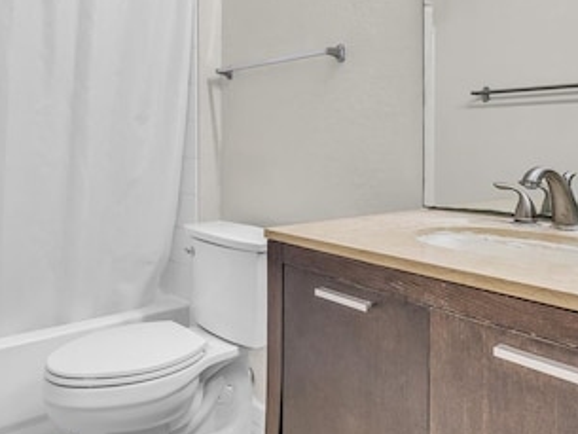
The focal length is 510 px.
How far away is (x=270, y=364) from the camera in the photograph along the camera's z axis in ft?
3.51

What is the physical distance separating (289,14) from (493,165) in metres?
0.86

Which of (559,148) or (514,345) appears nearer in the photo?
(514,345)

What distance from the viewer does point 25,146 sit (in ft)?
5.33

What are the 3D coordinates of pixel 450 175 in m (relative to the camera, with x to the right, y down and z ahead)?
(0.41, -0.11, 1.33)

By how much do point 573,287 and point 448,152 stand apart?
74 centimetres

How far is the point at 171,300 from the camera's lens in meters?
2.05

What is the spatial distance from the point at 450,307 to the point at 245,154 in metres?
1.30

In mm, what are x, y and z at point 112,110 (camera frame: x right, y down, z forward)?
(-637, -386, 1784)

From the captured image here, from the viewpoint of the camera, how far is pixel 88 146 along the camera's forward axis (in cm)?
173

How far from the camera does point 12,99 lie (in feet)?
5.15

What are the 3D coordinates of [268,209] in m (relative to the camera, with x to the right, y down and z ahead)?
(-0.08, -0.04, 1.84)

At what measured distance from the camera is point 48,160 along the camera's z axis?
1.68 metres

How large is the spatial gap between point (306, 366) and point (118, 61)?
131cm

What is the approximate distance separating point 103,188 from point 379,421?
51.9 inches

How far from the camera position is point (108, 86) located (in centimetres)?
176

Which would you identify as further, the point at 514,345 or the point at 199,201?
the point at 199,201

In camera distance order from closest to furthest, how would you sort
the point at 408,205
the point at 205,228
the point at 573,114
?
the point at 573,114, the point at 408,205, the point at 205,228

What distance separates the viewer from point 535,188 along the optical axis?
1.09 m

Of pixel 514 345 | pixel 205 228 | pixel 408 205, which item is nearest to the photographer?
pixel 514 345

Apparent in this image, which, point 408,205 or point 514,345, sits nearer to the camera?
point 514,345

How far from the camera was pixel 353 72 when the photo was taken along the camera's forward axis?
150cm

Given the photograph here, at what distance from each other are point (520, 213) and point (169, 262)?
139 centimetres
